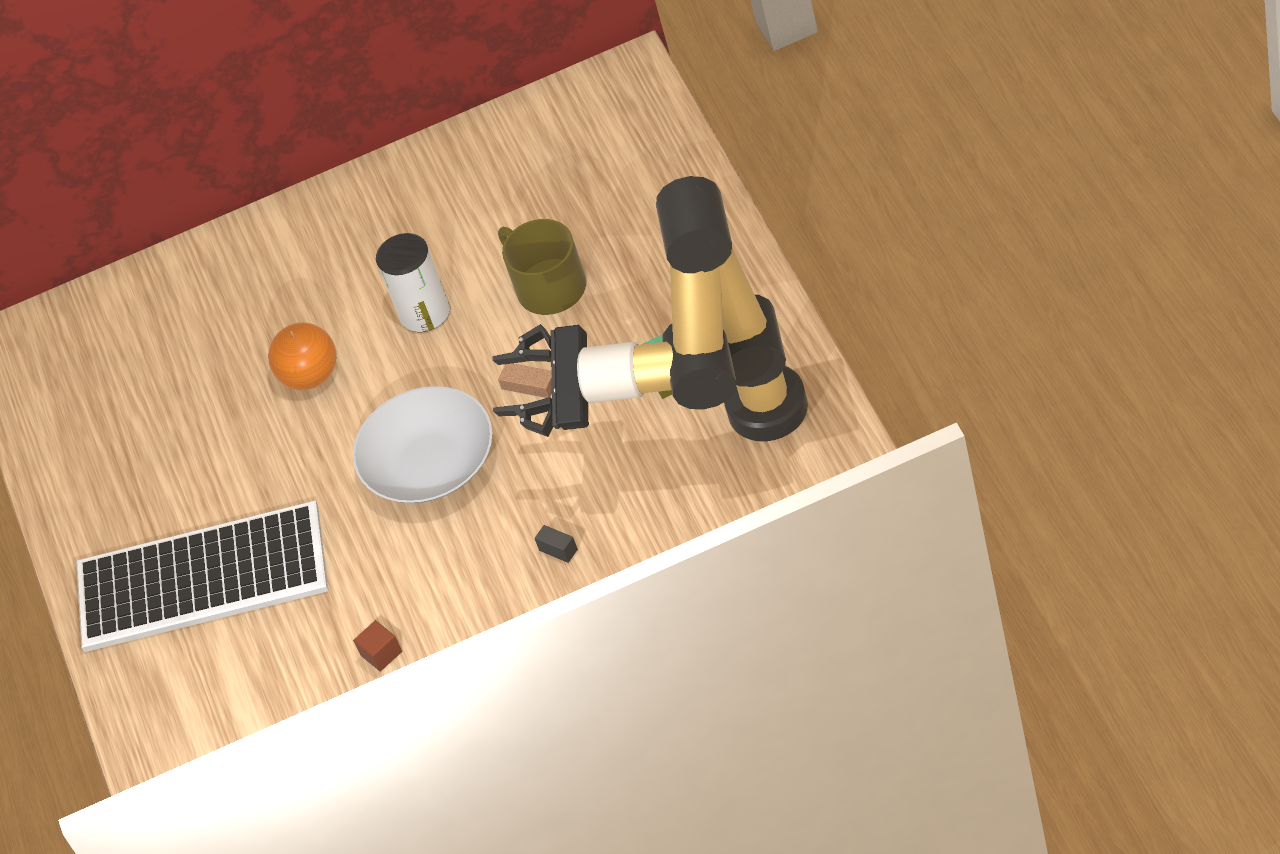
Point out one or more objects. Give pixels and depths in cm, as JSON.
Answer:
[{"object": "keyboard", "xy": [200, 576], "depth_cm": 388.4}, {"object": "mug", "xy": [543, 265], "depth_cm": 408.8}]

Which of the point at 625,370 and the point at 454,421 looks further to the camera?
the point at 454,421

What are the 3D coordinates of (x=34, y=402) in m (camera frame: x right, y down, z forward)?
(-0.765, -0.031, 4.125)

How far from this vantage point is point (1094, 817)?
4.510 meters

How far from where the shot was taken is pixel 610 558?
3.803 meters

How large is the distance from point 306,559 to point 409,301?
0.361 m

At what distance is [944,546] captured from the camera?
353.8cm

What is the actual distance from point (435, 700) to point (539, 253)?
0.850m

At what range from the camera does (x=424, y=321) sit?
404.6 centimetres

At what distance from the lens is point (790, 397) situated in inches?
151.47

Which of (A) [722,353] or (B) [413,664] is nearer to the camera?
(B) [413,664]

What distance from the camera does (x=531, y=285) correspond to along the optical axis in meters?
4.000

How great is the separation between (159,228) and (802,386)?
921 millimetres

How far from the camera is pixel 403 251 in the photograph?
3.989 m

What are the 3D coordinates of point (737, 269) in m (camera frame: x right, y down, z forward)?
(0.109, -0.177, 3.661)

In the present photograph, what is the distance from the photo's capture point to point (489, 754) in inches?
137.98

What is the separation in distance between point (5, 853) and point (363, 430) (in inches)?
49.03
